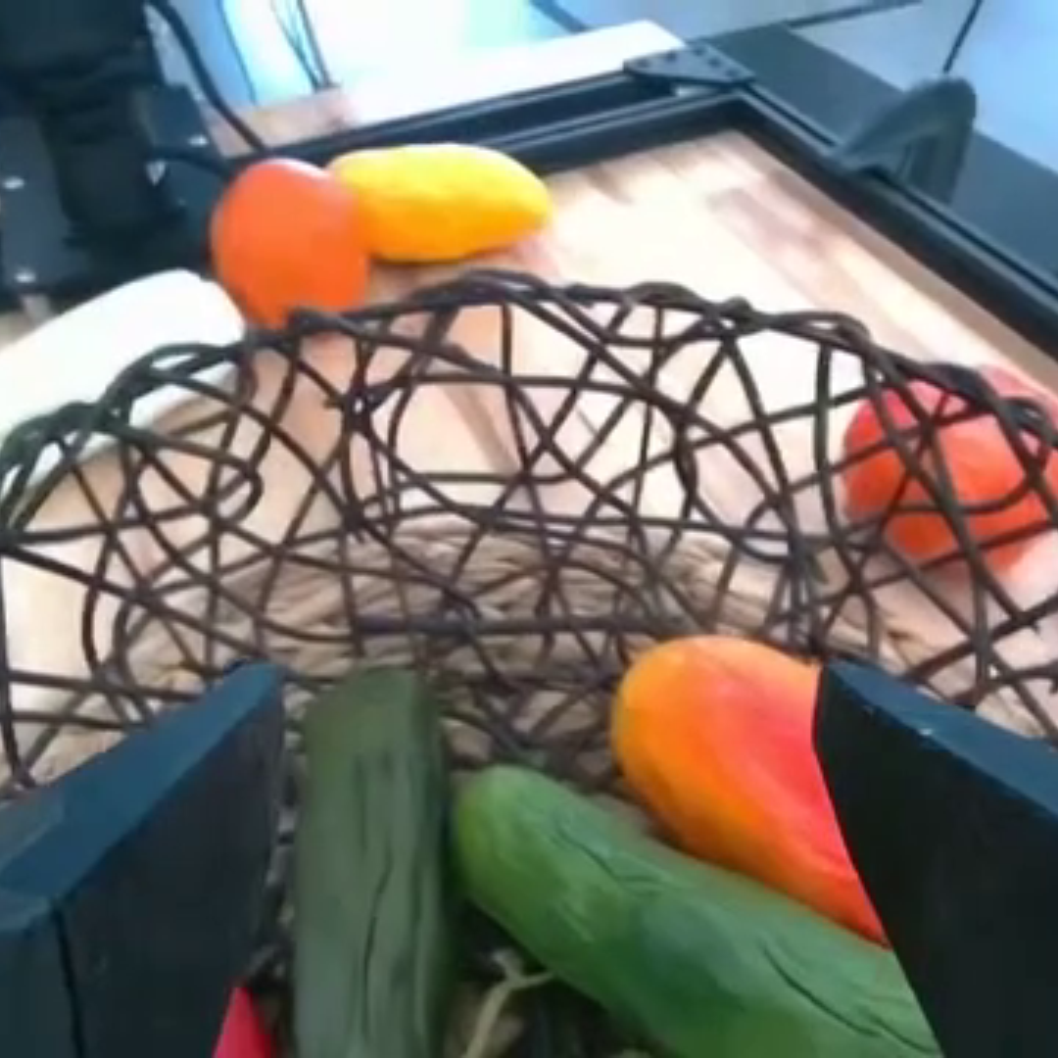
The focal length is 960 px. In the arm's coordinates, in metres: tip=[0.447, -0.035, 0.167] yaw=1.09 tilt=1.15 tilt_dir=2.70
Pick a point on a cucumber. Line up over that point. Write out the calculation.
Cucumber: at (674, 912)
Spot straight below the gripper: below the picture
Offset right in the picture ≈ 0.021 m
Offset up in the picture ≈ 0.016 m
Picture right, in the arm's axes = (cos(yaw), sin(yaw)) = (cos(1.09), sin(1.09)) = (0.462, 0.887)
Picture up, in the arm's axes = (-sin(yaw), cos(yaw)) = (-0.887, 0.462)
Move = offset right * picture right + offset up * picture up = 0.021 * (0.462, 0.887) + 0.016 * (-0.887, 0.462) = (-0.004, 0.026) m
New position = tip + move = (0.447, -0.035) + (-0.004, 0.026) = (0.443, -0.009) m
Length of the move = sqrt((-0.004)^2 + 0.026^2) = 0.026 m
Lined up before the move (within 0.02 m)? 0.026 >= 0.02, so no
